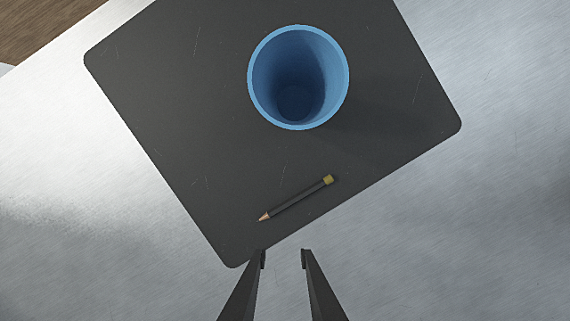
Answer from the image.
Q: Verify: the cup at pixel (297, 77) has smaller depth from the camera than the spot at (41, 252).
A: Yes
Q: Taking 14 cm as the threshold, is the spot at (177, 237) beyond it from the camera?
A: Yes
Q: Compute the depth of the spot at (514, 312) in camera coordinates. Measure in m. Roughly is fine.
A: Approximately 0.28 m.
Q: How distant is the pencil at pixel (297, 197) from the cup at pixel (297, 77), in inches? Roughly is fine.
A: I get 5 in.
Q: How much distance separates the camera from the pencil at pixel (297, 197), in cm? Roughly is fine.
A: Estimated at 26 cm.
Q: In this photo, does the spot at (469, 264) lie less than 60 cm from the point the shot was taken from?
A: Yes
